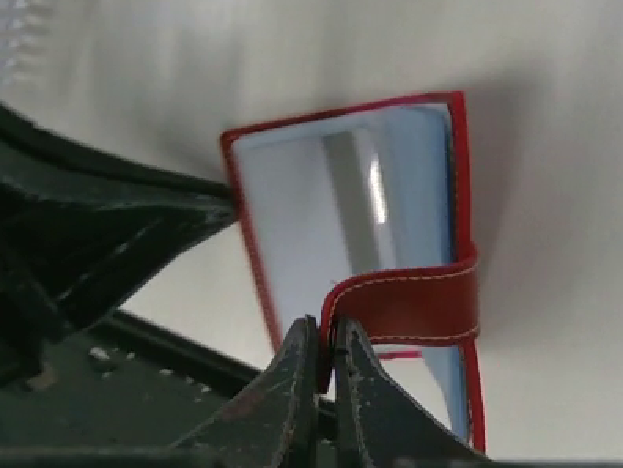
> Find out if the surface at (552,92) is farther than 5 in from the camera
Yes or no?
yes
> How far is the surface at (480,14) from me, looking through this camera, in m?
0.201 m
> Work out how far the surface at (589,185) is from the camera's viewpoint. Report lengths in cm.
20.2 cm
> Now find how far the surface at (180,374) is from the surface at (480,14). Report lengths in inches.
8.6 in
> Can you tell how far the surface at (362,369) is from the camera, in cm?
10.6 cm
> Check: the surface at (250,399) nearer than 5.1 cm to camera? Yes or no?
no
